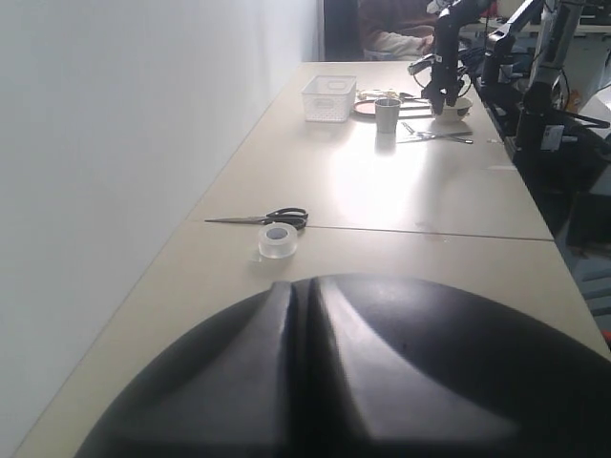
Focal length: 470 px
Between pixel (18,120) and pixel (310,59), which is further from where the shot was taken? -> pixel (310,59)
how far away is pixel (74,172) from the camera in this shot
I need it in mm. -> 585 millimetres
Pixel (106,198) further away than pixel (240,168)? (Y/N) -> N
